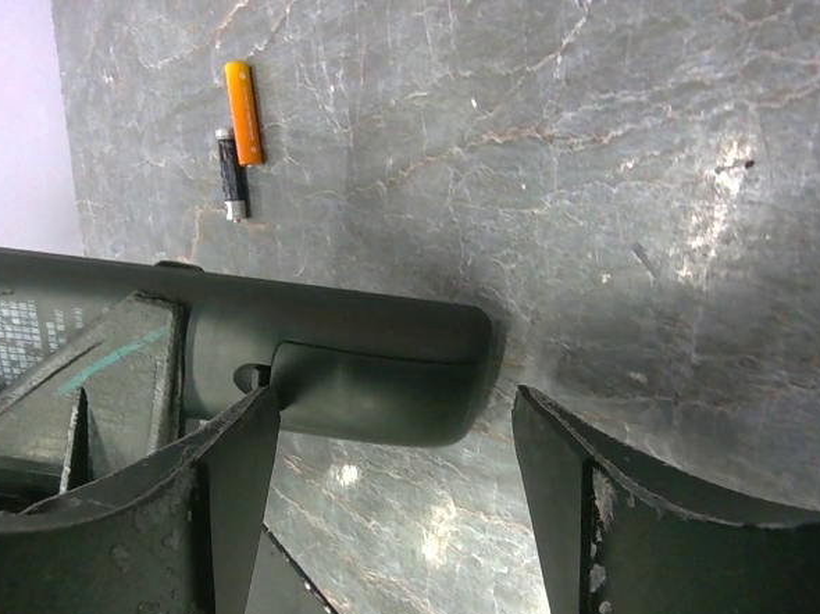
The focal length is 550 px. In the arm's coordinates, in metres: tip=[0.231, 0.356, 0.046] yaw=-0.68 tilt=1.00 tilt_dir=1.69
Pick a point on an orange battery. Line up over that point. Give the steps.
Orange battery: at (239, 77)
Spot straight below the gripper: (404, 397)
Offset right in the image ~ -0.127 m
Offset up in the image ~ 0.104 m
Image right, in the arm's axes = (cos(yaw), sin(yaw)) = (cos(-0.68), sin(-0.68)) = (0.778, -0.629)
Image up, in the arm's axes = (-sin(yaw), cos(yaw)) = (0.629, 0.778)
Move = offset right * image right + offset up * image up = -0.127 * (0.778, -0.629) + 0.104 * (0.629, 0.778) = (-0.033, 0.161) m
Goal = tip + move = (0.231, 0.356) + (-0.033, 0.161) = (0.198, 0.517) m
Distance to move = sqrt((-0.033)**2 + 0.161**2) = 0.164 m
Lined up before the move (within 0.02 m)? 0.164 >= 0.02, so no
